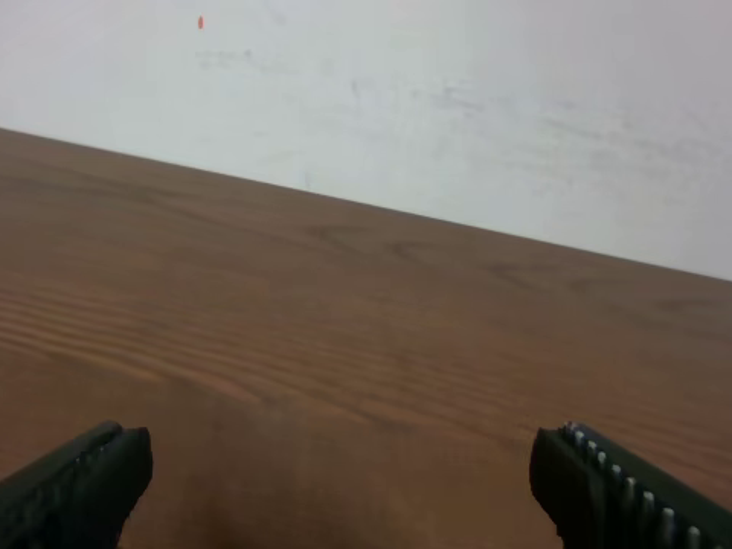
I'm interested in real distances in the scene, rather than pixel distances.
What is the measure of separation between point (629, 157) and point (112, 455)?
633 mm

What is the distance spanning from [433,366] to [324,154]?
1.032ft

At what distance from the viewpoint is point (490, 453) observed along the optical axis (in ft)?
1.067

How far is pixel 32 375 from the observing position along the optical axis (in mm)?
295

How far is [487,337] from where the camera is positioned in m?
0.435

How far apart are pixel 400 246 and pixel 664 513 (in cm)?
48.5

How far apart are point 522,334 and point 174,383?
11.72 inches

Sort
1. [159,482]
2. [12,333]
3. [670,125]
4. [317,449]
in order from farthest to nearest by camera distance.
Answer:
[670,125] > [12,333] > [317,449] > [159,482]

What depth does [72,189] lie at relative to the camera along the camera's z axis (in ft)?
1.632

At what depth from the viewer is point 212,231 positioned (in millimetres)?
488

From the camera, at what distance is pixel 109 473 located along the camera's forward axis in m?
0.086

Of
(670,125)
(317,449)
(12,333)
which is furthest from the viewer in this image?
(670,125)

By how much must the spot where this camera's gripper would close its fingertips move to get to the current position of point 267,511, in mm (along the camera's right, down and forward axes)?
(-47, 91, 163)

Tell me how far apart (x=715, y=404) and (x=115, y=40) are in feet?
2.258

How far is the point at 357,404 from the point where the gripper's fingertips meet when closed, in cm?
24.7

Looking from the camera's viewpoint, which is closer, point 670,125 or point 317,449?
point 317,449

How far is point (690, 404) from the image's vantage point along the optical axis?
41.5cm

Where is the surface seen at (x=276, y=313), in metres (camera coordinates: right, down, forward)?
(-0.073, 0.032, 0.401)

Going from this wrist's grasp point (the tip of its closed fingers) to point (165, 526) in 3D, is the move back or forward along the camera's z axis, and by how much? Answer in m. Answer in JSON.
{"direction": "forward", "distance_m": 0.144}

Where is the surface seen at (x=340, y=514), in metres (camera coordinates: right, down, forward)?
(-0.014, 0.130, 0.266)

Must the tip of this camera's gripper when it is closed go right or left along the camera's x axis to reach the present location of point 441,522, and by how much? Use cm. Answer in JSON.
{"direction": "right", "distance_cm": 4.7}

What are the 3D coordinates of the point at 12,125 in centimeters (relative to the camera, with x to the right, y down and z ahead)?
(-43.2, -18.2, 58.3)

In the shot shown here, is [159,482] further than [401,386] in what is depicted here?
No

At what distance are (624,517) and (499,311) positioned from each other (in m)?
0.409

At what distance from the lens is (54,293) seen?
1.186 feet

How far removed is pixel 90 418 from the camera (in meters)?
0.280
